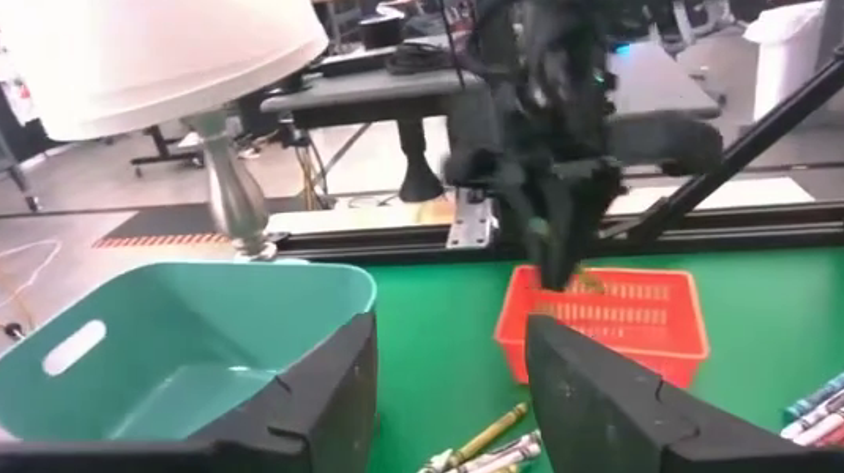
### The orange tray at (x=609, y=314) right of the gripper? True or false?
True.

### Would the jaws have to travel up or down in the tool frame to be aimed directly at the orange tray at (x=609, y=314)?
Down.

